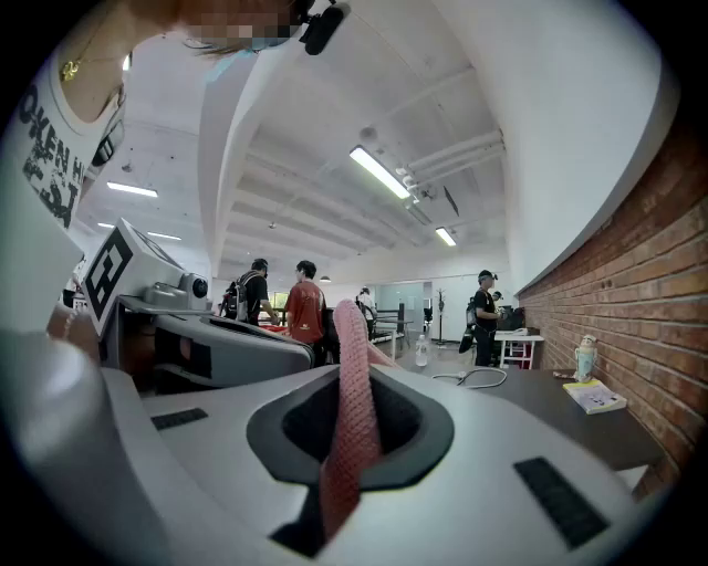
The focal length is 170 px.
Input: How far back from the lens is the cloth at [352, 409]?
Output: Roughly 0.07 metres.
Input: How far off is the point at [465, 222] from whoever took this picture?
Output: Around 3.40 metres.
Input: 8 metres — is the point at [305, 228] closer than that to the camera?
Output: yes
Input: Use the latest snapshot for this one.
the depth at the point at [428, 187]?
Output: Somewhere near 2.35 metres.
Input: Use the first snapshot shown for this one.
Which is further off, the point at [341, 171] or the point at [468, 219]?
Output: That would be the point at [468, 219].
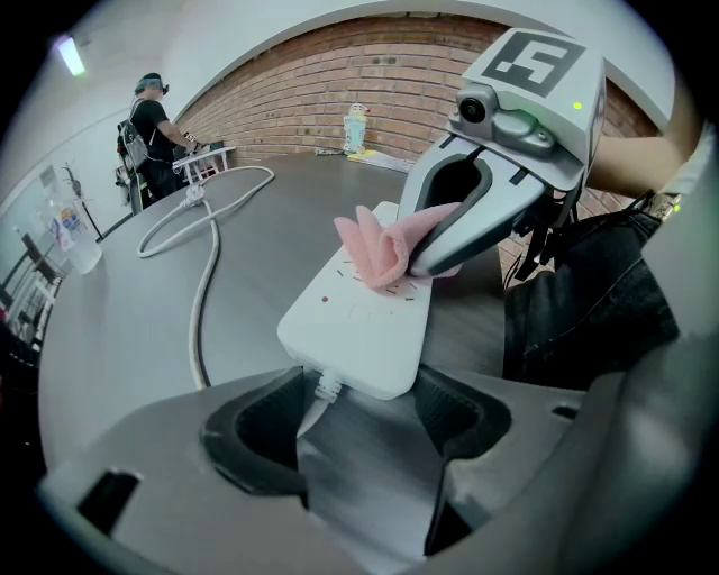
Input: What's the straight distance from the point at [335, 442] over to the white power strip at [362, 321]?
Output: That's roughly 0.08 metres.
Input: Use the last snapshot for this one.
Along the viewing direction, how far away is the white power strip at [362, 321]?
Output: The depth is 0.10 metres.
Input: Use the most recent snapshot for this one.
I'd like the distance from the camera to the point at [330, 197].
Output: Approximately 0.29 metres.
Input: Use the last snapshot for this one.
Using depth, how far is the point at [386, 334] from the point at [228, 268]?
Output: It's about 0.17 metres.
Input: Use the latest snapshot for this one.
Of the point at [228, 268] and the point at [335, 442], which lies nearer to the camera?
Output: The closer one is the point at [335, 442].
